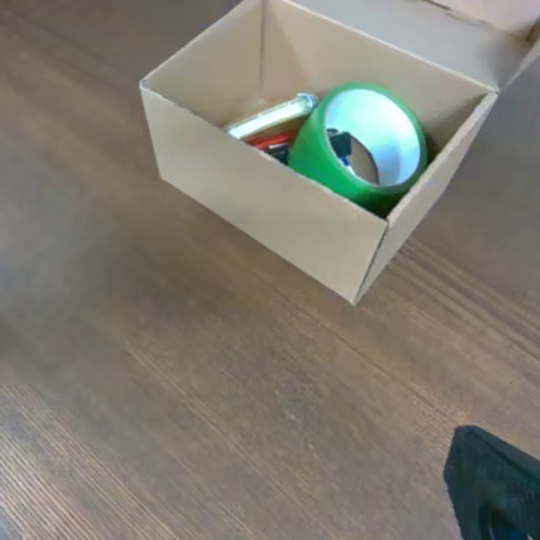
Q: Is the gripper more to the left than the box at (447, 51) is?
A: yes
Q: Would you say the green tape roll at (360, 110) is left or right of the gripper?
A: right
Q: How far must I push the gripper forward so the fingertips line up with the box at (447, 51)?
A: approximately 30.1 cm
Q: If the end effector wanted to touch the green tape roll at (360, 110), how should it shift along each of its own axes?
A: right: 10.6 cm; up: 2.7 cm; forward: 31.3 cm
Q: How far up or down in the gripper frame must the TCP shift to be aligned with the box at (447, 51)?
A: up: 6.9 cm
